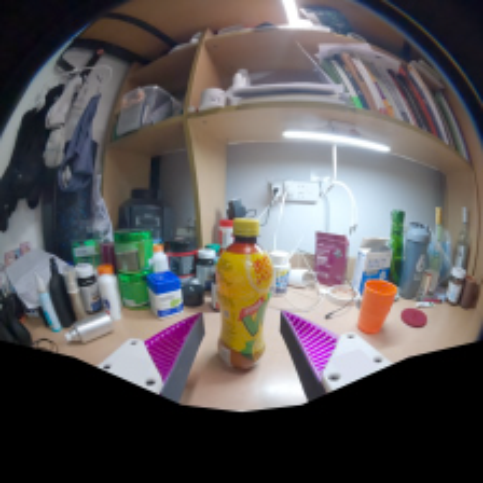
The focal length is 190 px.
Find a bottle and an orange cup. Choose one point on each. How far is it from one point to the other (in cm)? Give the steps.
Bottle: pixel (244, 296), depth ≈ 19.0 cm
Orange cup: pixel (378, 305), depth ≈ 26.1 cm
Gap across the image ≈ 25.4 cm
Depth gap = 26.1 − 19.0 = 7.1 cm
Distance = √(gap across the image² + depth gap²) = √(25.4² + 7.1²) = 26.4 cm
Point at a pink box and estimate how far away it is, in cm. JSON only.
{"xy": [330, 257], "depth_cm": 51.2}
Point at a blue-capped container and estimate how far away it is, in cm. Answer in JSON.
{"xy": [167, 292], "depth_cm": 33.6}
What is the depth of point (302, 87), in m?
0.225
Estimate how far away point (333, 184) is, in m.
0.448
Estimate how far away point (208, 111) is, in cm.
37.2
